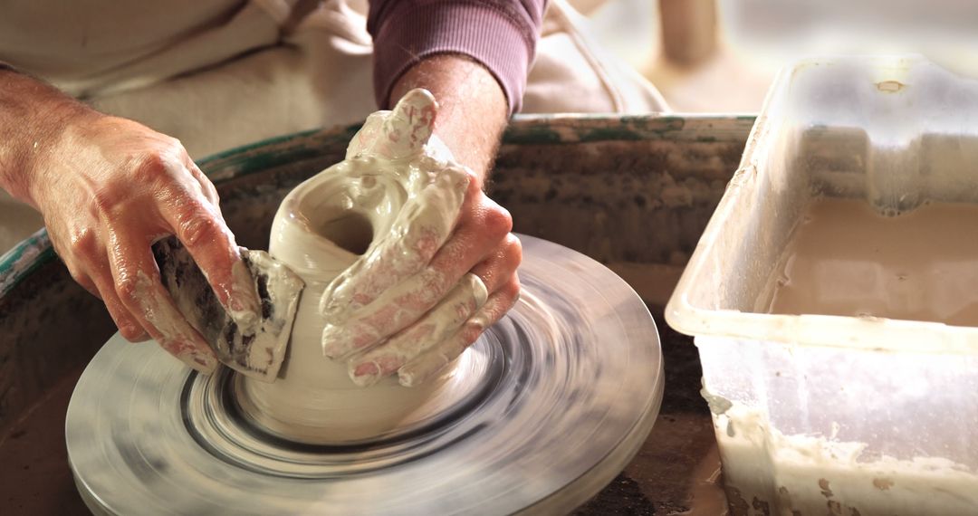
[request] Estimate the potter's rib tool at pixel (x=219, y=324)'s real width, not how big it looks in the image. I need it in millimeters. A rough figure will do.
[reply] My estimate is 65 millimeters.
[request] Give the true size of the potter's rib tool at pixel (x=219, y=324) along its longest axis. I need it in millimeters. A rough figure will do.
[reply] close to 100 millimeters
